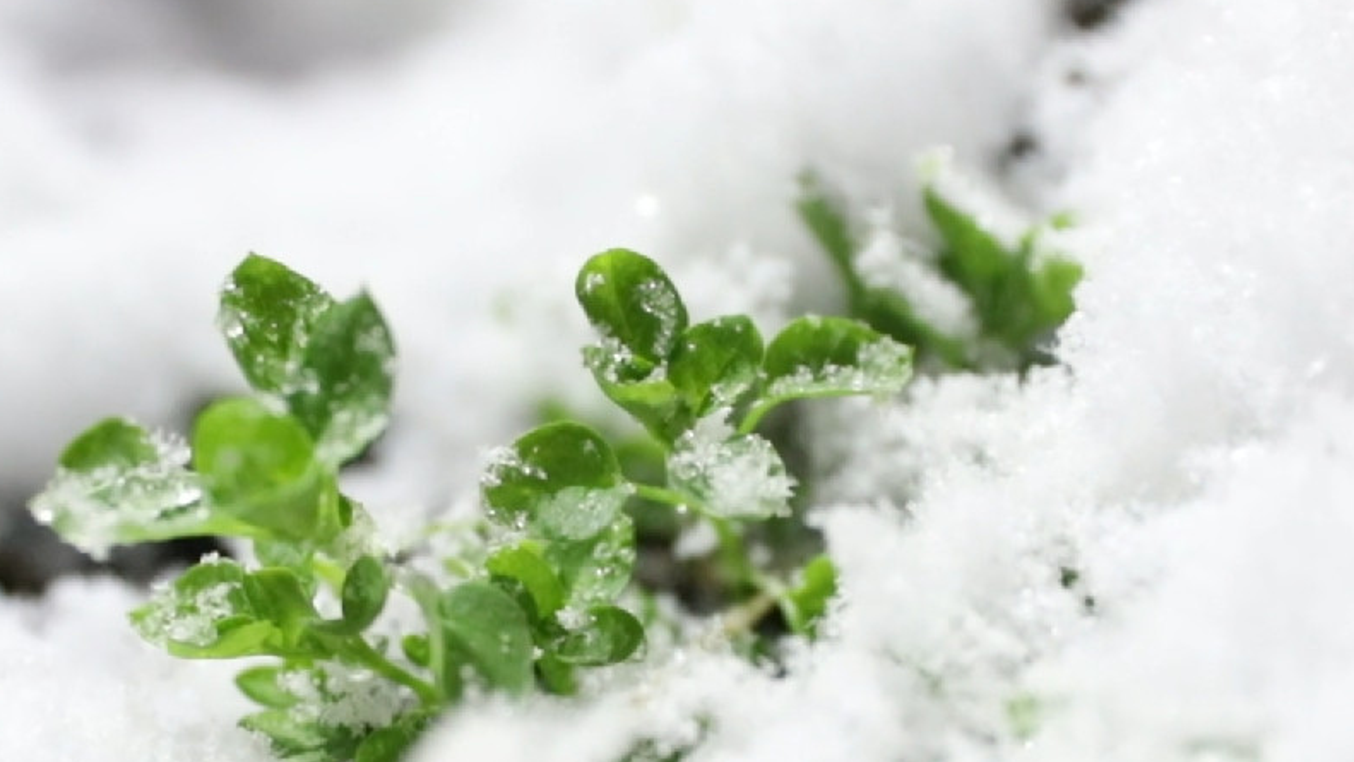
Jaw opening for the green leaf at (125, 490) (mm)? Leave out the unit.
8
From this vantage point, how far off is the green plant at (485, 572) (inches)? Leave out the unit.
5.5
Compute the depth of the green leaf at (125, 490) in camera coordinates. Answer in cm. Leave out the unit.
12.9
